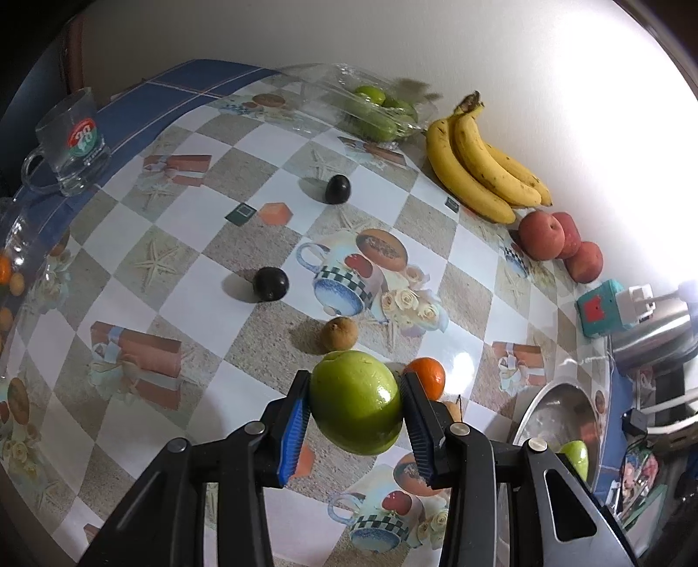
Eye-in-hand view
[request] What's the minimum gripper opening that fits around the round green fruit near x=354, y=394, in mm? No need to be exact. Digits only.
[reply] 35
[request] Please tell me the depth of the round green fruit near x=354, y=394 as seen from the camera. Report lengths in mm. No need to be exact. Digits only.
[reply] 94
